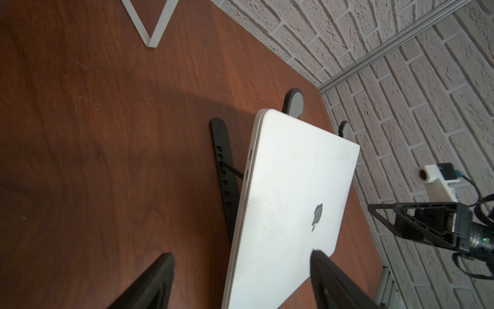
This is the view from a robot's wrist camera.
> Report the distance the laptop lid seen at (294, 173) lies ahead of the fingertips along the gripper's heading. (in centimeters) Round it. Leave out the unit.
9
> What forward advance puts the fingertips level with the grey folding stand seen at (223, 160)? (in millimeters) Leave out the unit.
160
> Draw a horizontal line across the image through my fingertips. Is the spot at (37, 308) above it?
no
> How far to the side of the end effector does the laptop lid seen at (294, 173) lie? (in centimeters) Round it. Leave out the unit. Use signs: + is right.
5
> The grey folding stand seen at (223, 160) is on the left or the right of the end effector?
left
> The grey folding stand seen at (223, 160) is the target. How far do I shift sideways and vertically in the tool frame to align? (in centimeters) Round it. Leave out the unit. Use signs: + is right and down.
(-3, 3)
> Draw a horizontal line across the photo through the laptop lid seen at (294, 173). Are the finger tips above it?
no
